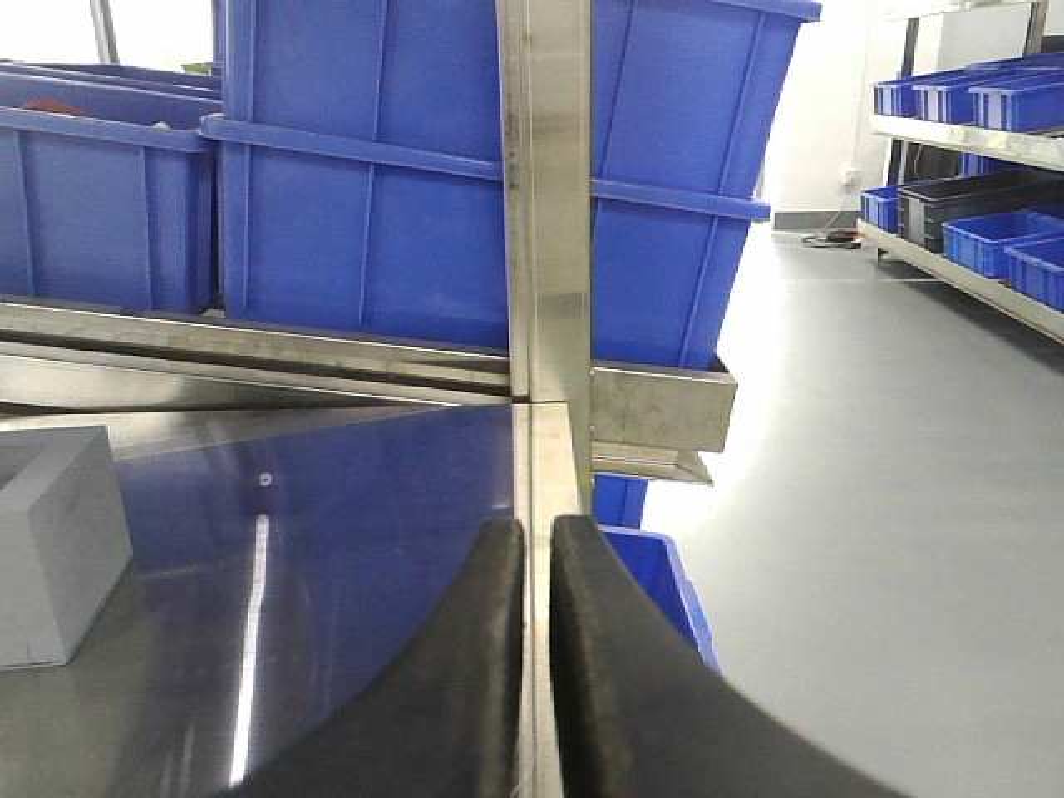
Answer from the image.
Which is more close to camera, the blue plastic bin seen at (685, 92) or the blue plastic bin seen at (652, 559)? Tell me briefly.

The blue plastic bin seen at (685, 92) is closer.

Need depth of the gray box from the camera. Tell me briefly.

It's 37.3 centimetres away.

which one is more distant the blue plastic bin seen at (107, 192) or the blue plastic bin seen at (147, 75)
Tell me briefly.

It would be the blue plastic bin seen at (147, 75).

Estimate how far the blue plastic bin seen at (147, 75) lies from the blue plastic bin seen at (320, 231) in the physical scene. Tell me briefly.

Around 52.4 centimetres.

